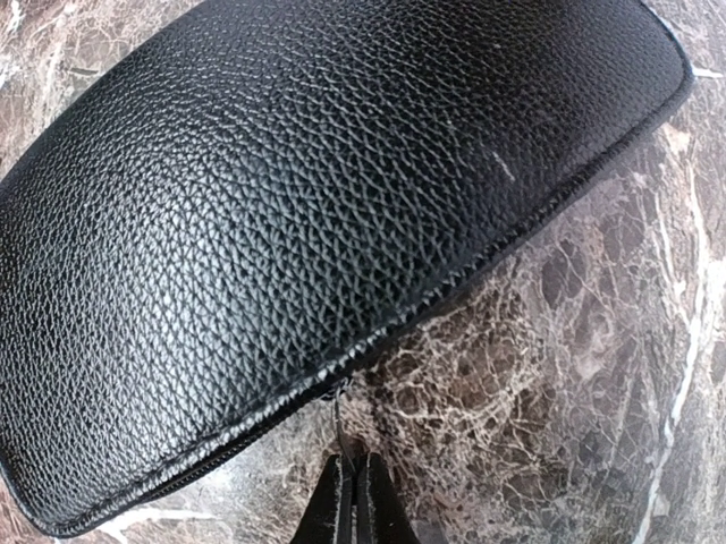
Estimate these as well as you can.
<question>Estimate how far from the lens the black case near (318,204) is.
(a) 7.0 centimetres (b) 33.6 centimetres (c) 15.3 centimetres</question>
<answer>a</answer>
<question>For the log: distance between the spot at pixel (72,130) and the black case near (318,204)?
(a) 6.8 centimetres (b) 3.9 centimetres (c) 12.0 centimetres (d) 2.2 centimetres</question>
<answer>a</answer>
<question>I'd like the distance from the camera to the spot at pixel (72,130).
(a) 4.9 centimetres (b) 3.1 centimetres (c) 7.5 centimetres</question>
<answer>c</answer>
